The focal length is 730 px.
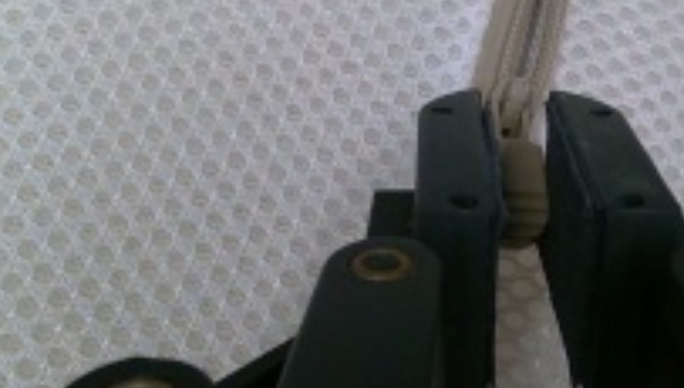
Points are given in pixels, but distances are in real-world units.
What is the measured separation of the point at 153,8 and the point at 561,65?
75 millimetres

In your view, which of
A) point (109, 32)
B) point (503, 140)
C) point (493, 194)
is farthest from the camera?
point (109, 32)

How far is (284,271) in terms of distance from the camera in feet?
0.405

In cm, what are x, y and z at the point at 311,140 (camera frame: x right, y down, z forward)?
(-0.5, -1.0, 13.5)

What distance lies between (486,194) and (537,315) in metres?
0.036

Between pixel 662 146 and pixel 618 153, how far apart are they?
47mm

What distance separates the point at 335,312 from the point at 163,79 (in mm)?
79

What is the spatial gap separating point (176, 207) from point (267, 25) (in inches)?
1.46

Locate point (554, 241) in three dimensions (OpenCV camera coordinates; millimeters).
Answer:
(29, 7, 98)

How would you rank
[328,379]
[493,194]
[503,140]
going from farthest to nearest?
[503,140] → [493,194] → [328,379]

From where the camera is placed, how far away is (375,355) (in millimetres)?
64

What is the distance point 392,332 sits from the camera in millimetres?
67

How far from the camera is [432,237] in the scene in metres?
0.082

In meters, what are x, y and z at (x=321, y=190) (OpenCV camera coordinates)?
(-0.003, -0.001, 0.129)

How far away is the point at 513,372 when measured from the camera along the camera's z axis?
11.3 centimetres

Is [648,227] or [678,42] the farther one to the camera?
[678,42]

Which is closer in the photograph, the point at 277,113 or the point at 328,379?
the point at 328,379

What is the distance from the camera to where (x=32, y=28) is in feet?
0.454

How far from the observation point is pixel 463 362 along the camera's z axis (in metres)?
0.084

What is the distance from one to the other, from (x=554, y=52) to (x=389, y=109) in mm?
31

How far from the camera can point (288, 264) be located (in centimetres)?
12.4

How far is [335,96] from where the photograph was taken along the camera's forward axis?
137 millimetres
